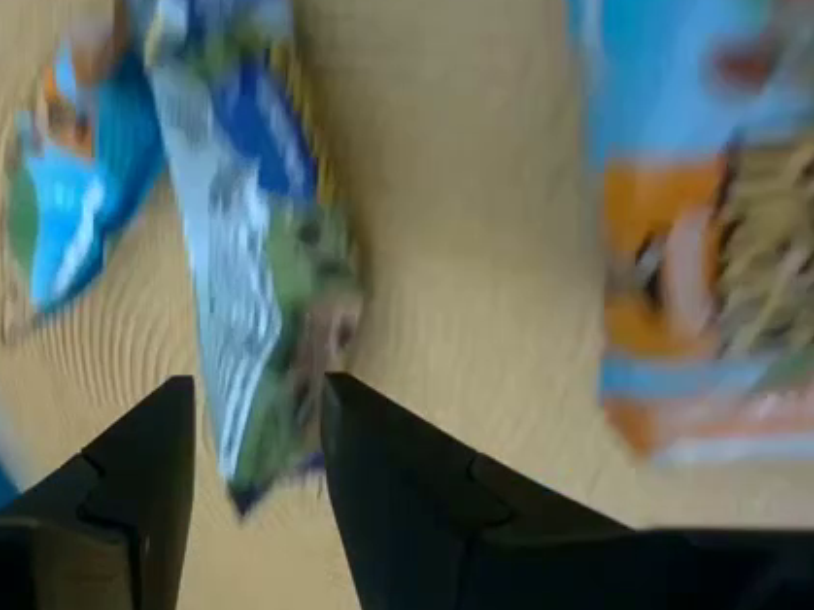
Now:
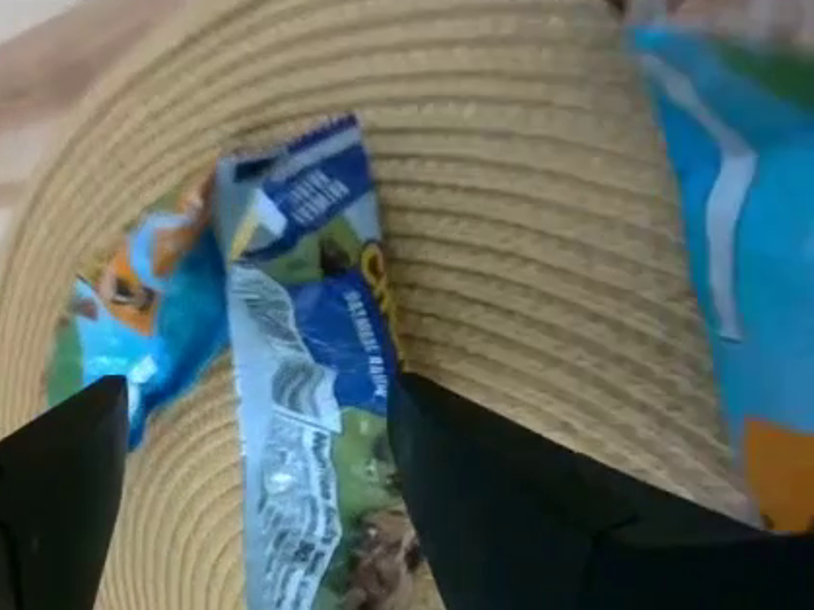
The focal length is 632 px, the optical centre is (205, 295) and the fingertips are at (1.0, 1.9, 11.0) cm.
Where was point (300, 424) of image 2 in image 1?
[234, 229]
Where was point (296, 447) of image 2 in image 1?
[234, 252]
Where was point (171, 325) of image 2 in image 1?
[112, 152]
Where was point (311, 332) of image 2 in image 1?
[233, 132]
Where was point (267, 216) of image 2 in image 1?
[172, 15]
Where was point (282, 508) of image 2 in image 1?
[229, 310]
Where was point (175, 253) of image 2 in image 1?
[99, 74]
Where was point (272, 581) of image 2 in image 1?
[224, 369]
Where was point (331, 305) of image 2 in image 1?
[248, 102]
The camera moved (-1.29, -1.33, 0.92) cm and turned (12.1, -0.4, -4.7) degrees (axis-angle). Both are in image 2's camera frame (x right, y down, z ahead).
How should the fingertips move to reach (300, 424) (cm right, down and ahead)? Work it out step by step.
Same point in image 1: (234, 229)
Lens distortion: small
Without the rotation = (234, 229) rotated by (-12.1, 0.4, 4.7) degrees = (238, 366)
Shift in x = 238 - 300 = -62 px
Pixels from centre = 238 - 205 = 33 px
Depth = (focal length · move right - pixels from centre · move ahead) / shift = (632 · (-1.29) - 33 · 0.92) / (-62) = (-815.28 - 30.36) / (-62) = -845.64 / (-62) = 13.6 cm
Right of the camera = (x - centre x) · depth / focal length = (300 - 205) · 13.6 / 632 = 2.0 cm
Down from the camera = (y - centre y) · depth / focal length = (424 - 295) · 13.6 / 632 = 2.8 cm
From the fingertips = (right, down, depth) - fingertips = (2.0, 2.8, 13.6) - (1.0, 1.9, 11.0) = (1.0, 0.9, 2.6) cm
Between the fingers? no
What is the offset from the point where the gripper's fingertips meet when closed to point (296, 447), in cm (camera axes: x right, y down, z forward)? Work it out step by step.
Same point in image 1: (234, 252)
Lens distortion: small
Without the rotation = (234, 252) rotated by (-12.1, 0.4, 4.7) degrees = (237, 389)
Shift in x = 237 - 296 = -59 px
Pixels from centre = 237 - 205 = 32 px
Depth = (focal length · move right - pixels from centre · move ahead) / shift = (632 · (-1.29) - 32 · 0.92) / (-59) = (-815.28 - 29.44) / (-59) = -844.72 / (-59) = 14.3 cm
Right of the camera = (x - centre x) · depth / focal length = (296 - 205) · 14.3 / 632 = 2.1 cm
Down from the camera = (y - centre y) · depth / focal length = (447 - 295) · 14.3 / 632 = 3.4 cm
From the fingertips = (right, down, depth) - fingertips = (2.1, 3.4, 14.3) - (1.0, 1.9, 11.0) = (1.1, 1.5, 3.3) cm
Between the fingers? no
